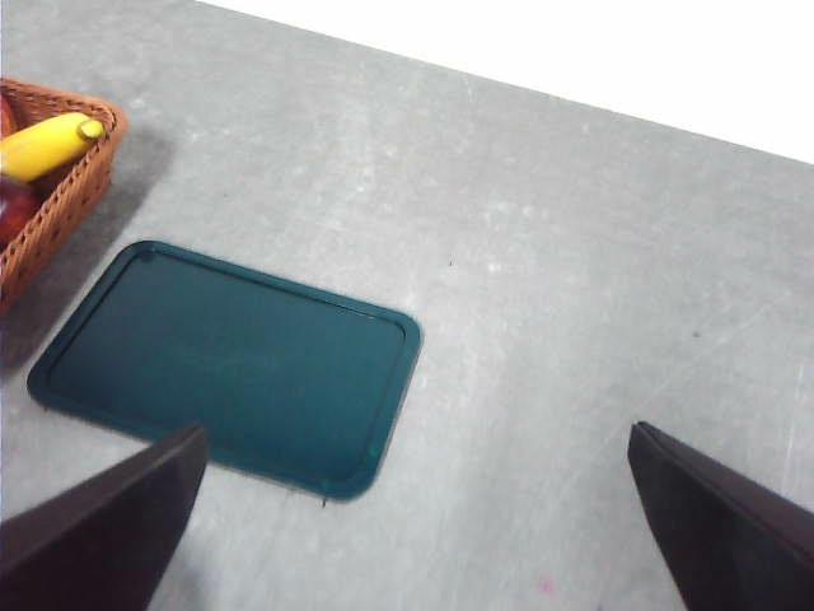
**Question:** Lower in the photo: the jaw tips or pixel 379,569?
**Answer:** pixel 379,569

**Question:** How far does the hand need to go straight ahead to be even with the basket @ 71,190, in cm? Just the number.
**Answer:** 35.1

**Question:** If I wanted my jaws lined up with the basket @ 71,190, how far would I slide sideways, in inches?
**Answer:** left: 10.7

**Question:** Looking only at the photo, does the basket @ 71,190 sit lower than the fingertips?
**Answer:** no

